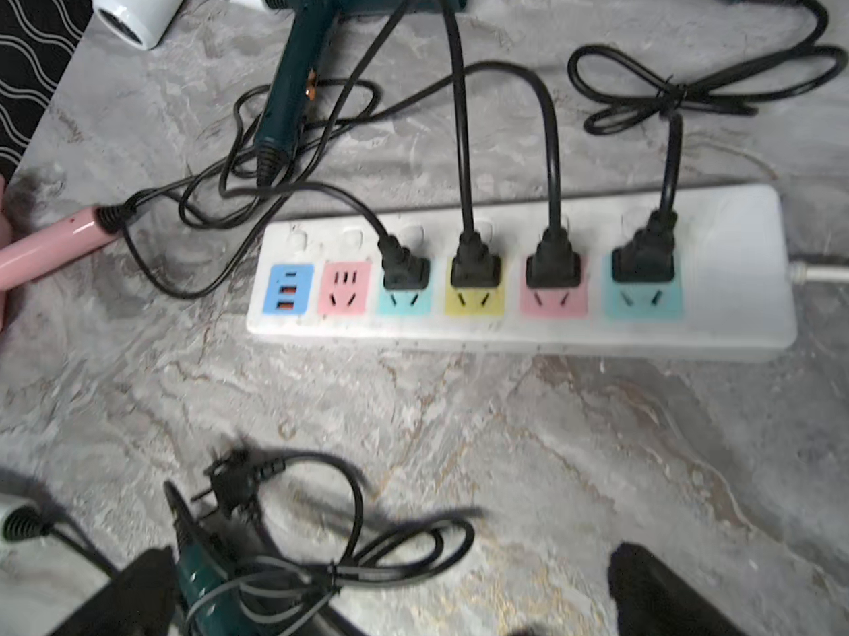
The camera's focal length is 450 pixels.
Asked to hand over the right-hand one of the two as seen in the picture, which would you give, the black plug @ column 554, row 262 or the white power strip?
The black plug
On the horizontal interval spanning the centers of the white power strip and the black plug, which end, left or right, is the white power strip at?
Left
